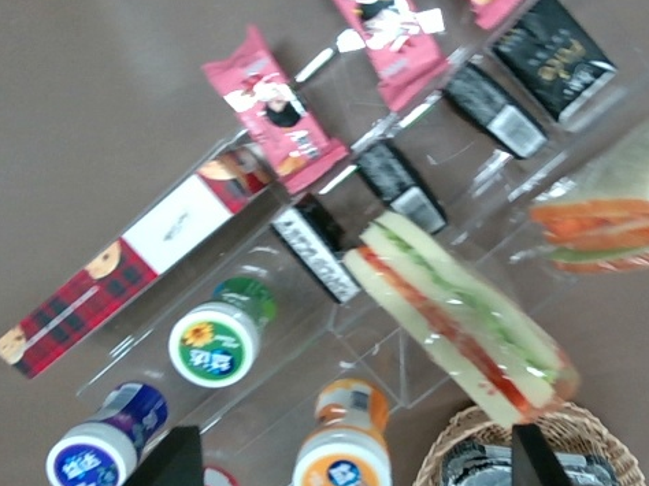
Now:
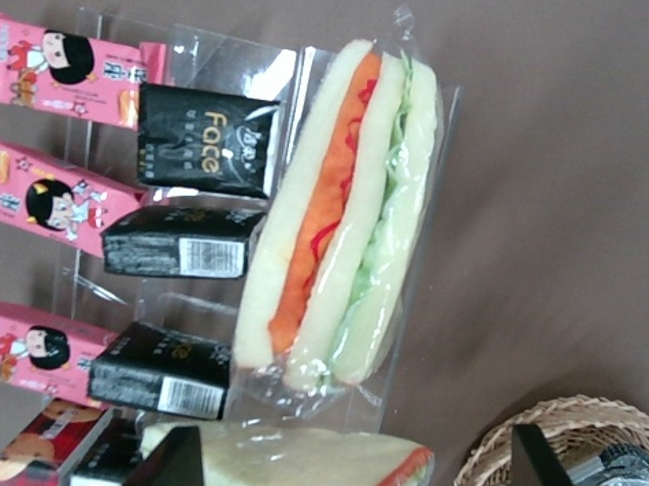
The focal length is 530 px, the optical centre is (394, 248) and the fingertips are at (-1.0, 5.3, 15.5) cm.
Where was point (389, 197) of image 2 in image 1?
out of view
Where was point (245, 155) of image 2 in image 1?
[571, 84]
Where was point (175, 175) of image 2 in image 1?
[517, 62]
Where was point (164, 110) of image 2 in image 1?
[548, 16]
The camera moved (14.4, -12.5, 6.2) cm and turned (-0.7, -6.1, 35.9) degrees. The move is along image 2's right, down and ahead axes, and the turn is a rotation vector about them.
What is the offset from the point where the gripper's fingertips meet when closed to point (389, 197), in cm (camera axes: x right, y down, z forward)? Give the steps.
Same point in image 1: out of view, so can't triangulate
Depth ≈ 19.5 cm
Right of the camera = (x - centre x) · depth / focal length = (389 - 394) · 19.5 / 530 = -0.2 cm
Down from the camera = (y - centre y) · depth / focal length = (197 - 248) · 19.5 / 530 = -1.9 cm
From the fingertips = (right, down, depth) - fingertips = (-0.2, -1.9, 19.5) - (-1.0, 5.3, 15.5) = (0.8, -7.2, 4.0) cm
Between the fingers? no
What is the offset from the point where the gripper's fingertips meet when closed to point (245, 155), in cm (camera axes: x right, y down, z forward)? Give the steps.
Same point in image 1: (571, 84)
Lens distortion: small
Without the rotation = (571, 84) rotated by (0.7, 6.1, -35.9) degrees = (494, -20)
Parallax in x = 494 - 245 = 249 px
Pixels from centre = 494 - 394 = 100 px
Depth = (focal length · move right - pixels from centre · move ahead) / parallax = (530 · 14.4 - 100 · 6.2) / 249 = (7632 - 620) / 249 = 7012 / 249 = 28.2 cm
Right of the camera = (x - centre x) · depth / focal length = (245 - 394) · 28.2 / 530 = -7.9 cm
Down from the camera = (y - centre y) · depth / focal length = (155 - 248) · 28.2 / 530 = -4.9 cm
From the fingertips = (right, down, depth) - fingertips = (-7.9, -4.9, 28.2) - (-1.0, 5.3, 15.5) = (-6.9, -10.2, 12.7) cm
Between the fingers? no
